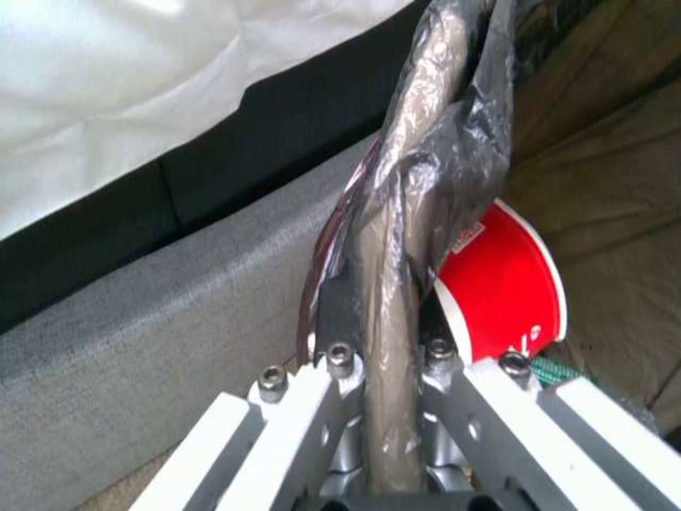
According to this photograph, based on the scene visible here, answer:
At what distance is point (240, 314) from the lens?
0.33 m

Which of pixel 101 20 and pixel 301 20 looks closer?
pixel 101 20

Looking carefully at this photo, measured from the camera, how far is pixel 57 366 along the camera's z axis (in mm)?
247

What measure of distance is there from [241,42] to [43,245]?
17.1 centimetres

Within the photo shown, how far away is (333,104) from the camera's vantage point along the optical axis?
0.33 metres

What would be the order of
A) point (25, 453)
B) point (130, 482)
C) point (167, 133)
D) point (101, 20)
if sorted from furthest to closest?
point (130, 482), point (25, 453), point (167, 133), point (101, 20)

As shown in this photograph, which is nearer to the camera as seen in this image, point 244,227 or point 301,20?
point 301,20

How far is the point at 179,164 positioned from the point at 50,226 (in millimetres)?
88

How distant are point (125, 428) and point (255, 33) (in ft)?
0.94

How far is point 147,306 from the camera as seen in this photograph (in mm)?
270

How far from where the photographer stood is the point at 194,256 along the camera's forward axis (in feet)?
0.96

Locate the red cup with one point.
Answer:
(508, 290)

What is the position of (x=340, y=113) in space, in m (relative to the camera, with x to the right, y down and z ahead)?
(0.002, -0.108, 0.342)

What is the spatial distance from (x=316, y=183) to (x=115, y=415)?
23.9cm

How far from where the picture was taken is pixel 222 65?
0.672 feet

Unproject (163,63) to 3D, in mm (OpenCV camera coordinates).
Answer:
(-91, -77, 179)

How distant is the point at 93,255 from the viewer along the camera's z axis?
0.849ft

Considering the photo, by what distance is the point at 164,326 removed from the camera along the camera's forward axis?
0.28 metres
